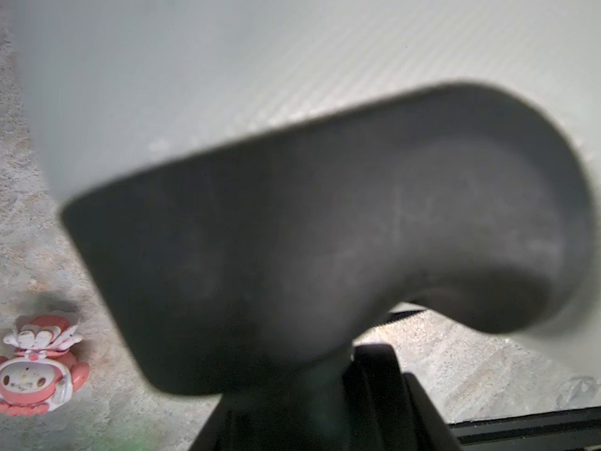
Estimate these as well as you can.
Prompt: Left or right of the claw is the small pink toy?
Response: Left

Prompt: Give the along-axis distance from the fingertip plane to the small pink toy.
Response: 72 mm

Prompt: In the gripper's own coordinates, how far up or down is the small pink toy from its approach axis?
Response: Down by 103 mm

